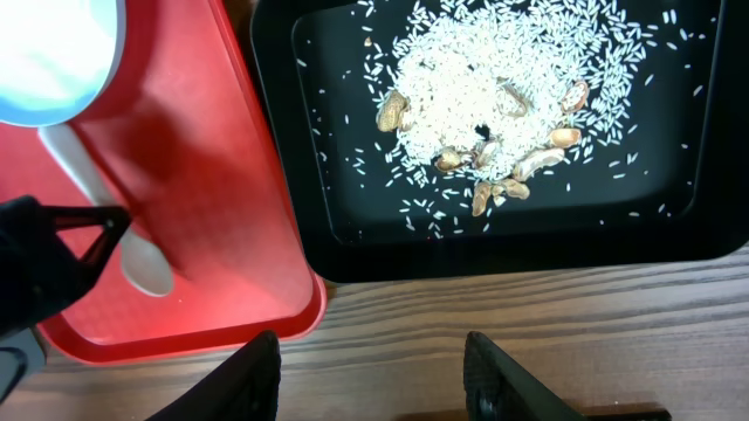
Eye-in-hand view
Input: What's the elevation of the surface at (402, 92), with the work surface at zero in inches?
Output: 0.0
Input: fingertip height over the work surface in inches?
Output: 7.2
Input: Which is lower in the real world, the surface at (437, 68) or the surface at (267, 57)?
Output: surface at (437, 68)
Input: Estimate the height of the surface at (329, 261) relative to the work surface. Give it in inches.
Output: 0.9
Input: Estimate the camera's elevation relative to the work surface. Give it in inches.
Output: 10.0
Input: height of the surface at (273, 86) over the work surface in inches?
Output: 1.1
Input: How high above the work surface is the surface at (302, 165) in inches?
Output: 0.6
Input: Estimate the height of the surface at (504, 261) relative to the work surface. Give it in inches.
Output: 0.8
